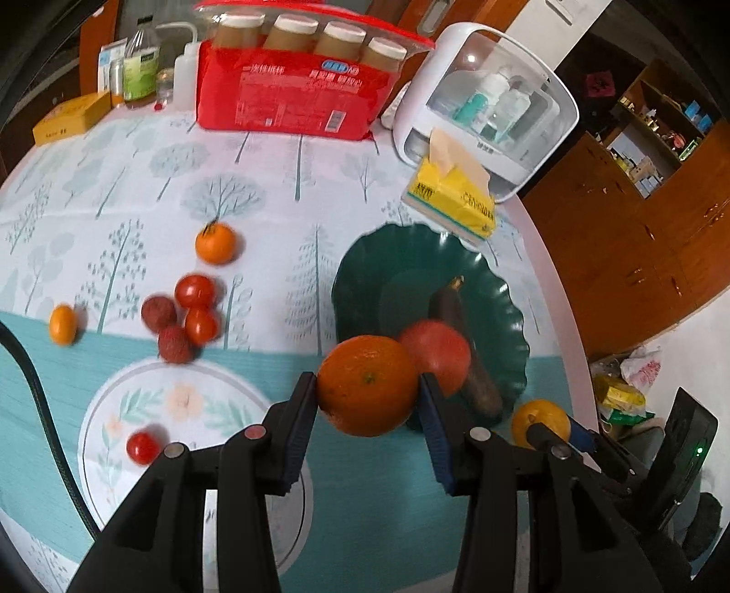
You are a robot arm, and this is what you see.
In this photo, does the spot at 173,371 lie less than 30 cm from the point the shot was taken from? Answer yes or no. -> Yes
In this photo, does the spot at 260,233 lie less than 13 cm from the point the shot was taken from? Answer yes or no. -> No
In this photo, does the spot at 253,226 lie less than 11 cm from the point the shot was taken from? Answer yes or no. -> No
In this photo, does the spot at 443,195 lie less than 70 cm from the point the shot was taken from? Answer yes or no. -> Yes
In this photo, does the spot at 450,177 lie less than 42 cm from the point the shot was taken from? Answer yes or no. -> Yes
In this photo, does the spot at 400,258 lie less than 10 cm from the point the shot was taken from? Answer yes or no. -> No
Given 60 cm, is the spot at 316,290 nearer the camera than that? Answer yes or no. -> Yes
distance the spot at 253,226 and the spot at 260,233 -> Between the spot at 253,226 and the spot at 260,233, the distance is 1.3 cm.
